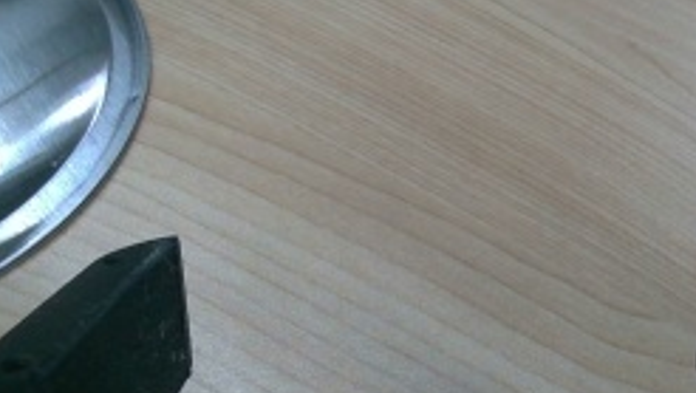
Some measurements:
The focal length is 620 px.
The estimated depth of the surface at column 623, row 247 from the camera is 15.5 centimetres.
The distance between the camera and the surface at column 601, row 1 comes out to 21.0 centimetres.
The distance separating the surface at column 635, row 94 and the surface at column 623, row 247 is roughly 5.8 centimetres.
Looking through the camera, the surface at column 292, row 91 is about 17.3 centimetres away.
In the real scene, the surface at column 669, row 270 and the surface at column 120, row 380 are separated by 13.6 centimetres, point to point.
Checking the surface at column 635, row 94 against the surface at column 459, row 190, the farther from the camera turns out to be the surface at column 635, row 94.
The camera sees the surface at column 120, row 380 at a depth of 7.4 centimetres.
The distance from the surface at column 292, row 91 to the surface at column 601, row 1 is 11.6 centimetres.
